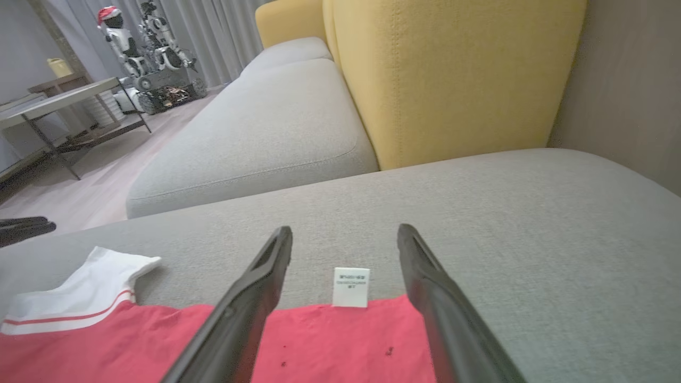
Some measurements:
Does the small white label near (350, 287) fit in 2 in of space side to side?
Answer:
Yes
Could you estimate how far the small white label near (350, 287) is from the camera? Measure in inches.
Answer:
8.1 in
